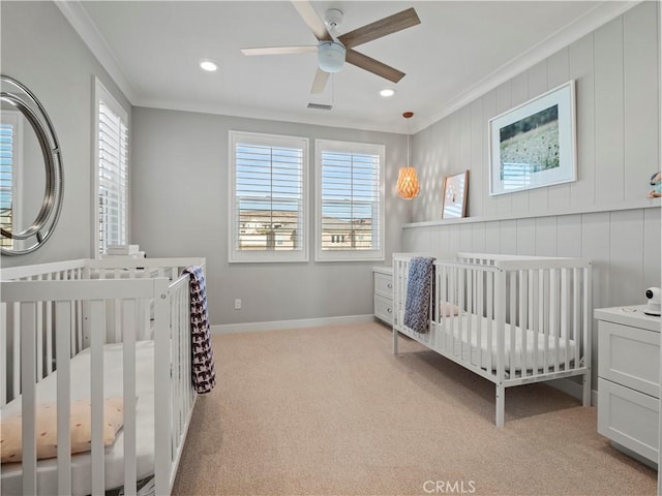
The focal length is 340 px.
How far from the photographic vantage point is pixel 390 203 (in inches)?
168

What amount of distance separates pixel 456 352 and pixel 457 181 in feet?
6.17

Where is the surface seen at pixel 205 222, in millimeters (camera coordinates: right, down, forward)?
(-1356, -273, 3633)

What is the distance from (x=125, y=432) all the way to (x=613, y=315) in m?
2.08

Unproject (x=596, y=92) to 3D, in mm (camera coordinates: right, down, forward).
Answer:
(1683, -988, 2137)

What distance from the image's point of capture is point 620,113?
201 cm

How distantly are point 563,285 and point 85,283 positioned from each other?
2.43 meters

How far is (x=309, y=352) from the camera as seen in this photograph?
10.0 ft

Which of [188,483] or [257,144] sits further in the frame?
[257,144]

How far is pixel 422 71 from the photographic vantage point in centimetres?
288

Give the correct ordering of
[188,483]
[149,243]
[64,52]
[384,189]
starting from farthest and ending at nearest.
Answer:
[384,189]
[149,243]
[64,52]
[188,483]

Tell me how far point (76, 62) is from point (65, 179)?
79 centimetres

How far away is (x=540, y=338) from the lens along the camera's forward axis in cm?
212

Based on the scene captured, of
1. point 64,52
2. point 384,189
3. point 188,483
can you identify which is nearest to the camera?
point 188,483

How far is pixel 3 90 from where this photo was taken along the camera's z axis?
150 cm

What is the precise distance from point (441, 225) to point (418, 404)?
211cm

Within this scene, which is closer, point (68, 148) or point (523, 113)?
point (68, 148)

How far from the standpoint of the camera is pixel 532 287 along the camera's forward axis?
2025 millimetres

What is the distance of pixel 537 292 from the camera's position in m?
2.03

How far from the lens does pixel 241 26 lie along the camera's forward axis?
2.27 m

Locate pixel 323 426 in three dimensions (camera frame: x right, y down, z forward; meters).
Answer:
(-0.04, 0.98, 1.85)

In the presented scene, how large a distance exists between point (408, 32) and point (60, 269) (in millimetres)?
2652

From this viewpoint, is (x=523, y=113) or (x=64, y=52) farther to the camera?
(x=523, y=113)
